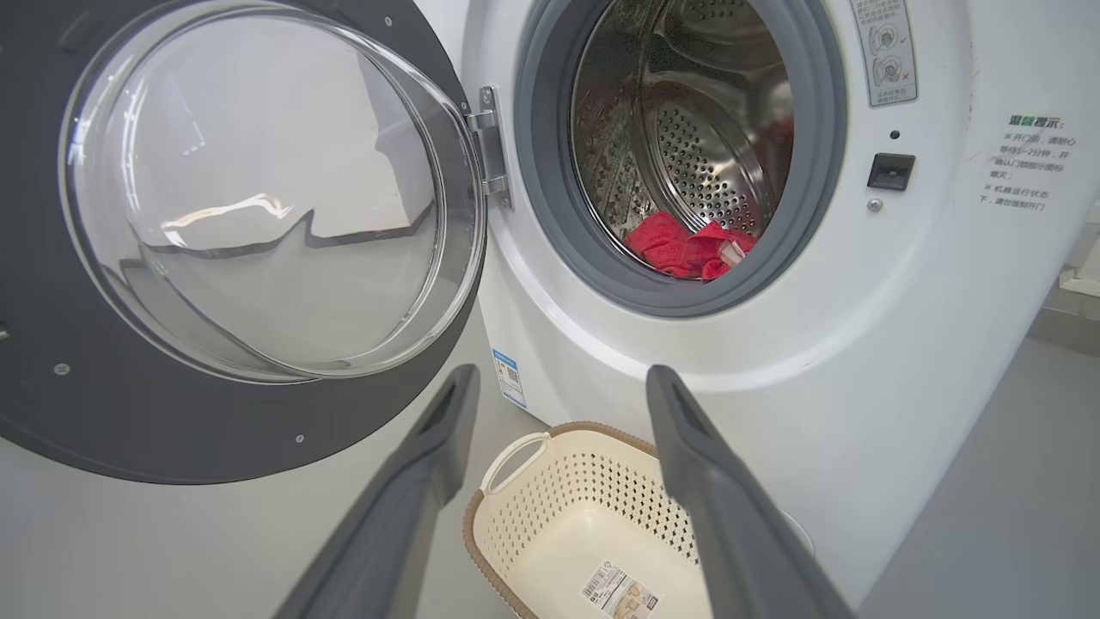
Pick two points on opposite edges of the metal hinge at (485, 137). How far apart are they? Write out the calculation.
Actual size ≈ 11.1 cm
Edge pixels: (479, 93), (493, 194)
Size in the image = √((493 - 479)² + (194 - 93)²) = 102 px
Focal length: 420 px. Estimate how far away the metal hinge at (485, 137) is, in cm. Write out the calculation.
Distance from the camera = focal length × actual size / size in the image = 420 × 11.1 / 102 = 45.7 cm
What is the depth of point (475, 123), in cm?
46.2
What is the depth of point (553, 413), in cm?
64.5
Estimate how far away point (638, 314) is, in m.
0.458
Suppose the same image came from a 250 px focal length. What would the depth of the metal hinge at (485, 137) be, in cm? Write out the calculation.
Distance from the camera = focal length × actual size / size in the image = 250 × 11.1 / 102 = 27.2 cm
